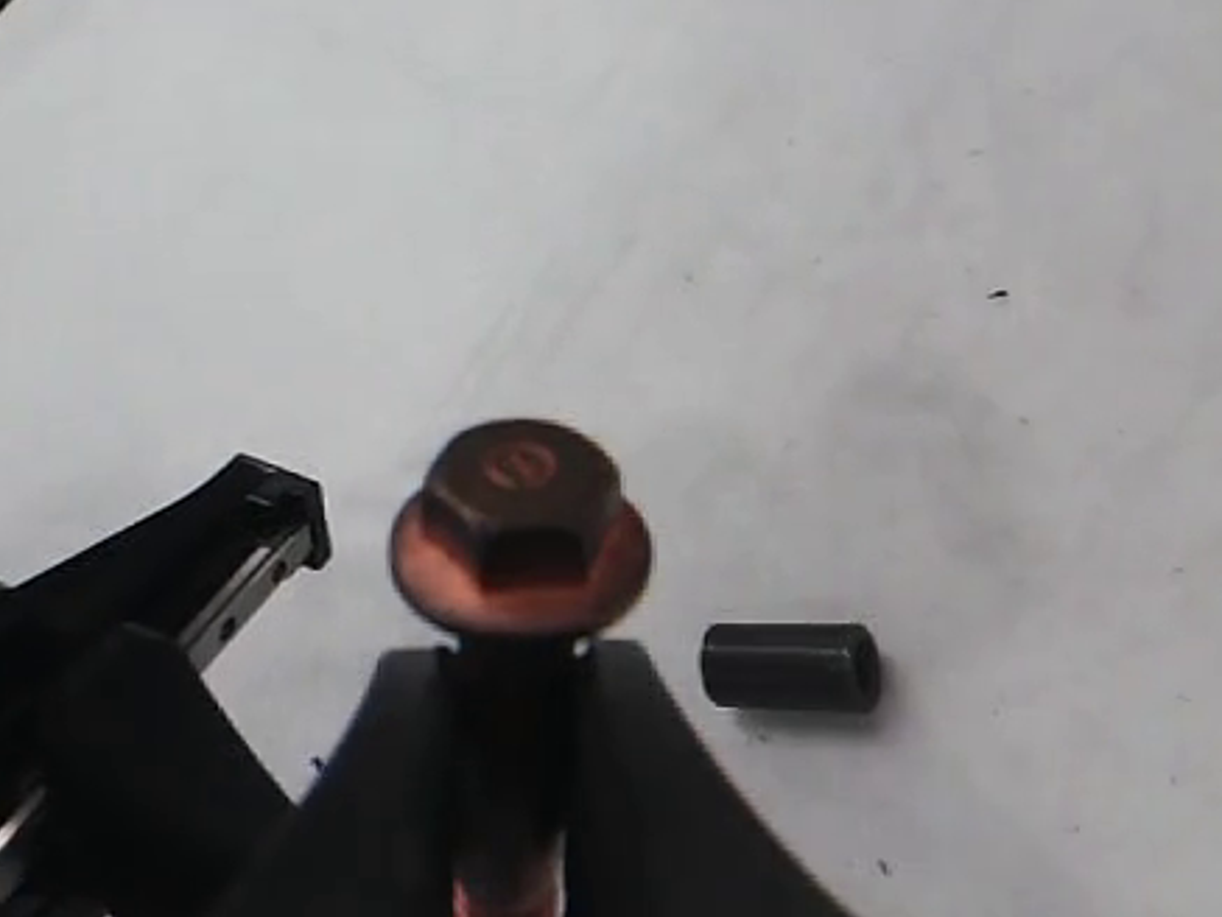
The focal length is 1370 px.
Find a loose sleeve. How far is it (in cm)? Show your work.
Location: (792, 666)
Edges: (700, 669), (882, 669)
Size in the image = 882 − 700 = 182 px
Real size ≈ 3.7 cm
Depth = focal length × real size / size in the image = 1370 × 3.7 / 182 = 27.9 cm
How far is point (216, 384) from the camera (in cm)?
45.0
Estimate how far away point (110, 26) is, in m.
0.60
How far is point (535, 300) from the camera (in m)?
0.39
